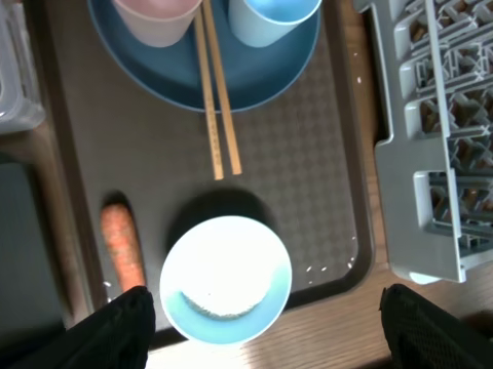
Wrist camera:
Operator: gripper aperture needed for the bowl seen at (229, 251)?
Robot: Roughly 11.9 cm.
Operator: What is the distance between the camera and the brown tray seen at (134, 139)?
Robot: Roughly 31.6 cm.
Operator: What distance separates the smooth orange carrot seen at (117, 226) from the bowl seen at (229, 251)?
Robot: Roughly 10.7 cm.
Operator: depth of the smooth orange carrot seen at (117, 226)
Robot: Roughly 29.0 cm.
